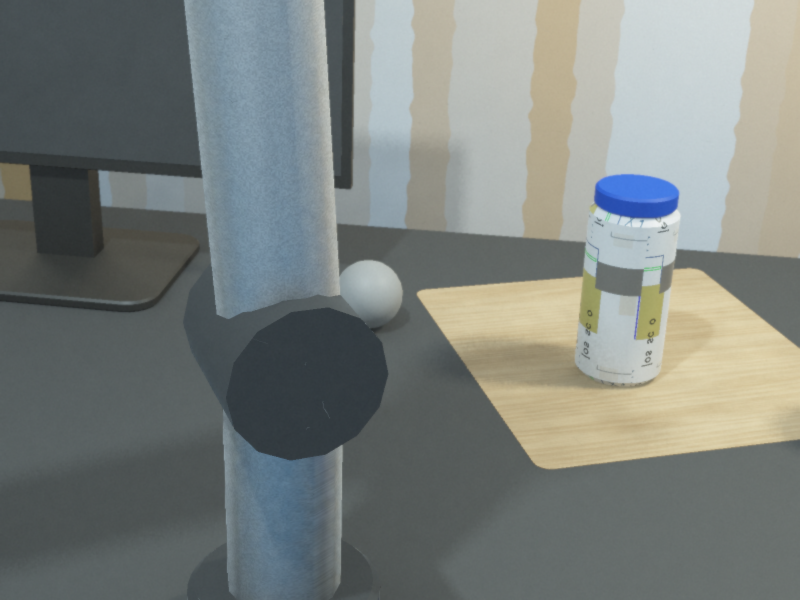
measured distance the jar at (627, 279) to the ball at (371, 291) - 21.2 centimeters.
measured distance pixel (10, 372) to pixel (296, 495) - 42.1 centimeters.
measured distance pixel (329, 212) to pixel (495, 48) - 85.8 centimeters.
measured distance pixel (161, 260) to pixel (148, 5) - 23.6 centimeters.
